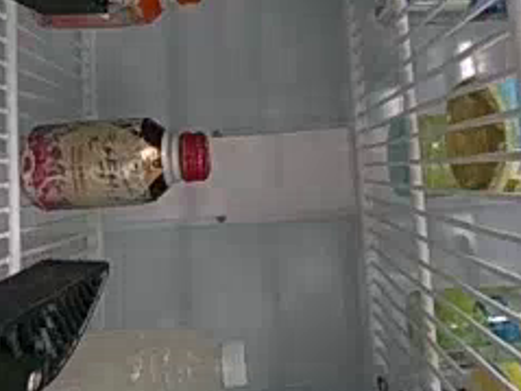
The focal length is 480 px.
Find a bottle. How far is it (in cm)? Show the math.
Location: (94, 162)
Edges: (23, 167), (208, 158)
Apparent span = √((208 - 23)² + (167 - 158)²) = 185 px
Physical span ≈ 12.8 cm
Depth = focal length × physical span / apparent span = 480 × 12.8 / 185 = 33.2 cm
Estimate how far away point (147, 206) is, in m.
0.500
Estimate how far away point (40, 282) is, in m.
0.141
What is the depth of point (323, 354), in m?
0.499
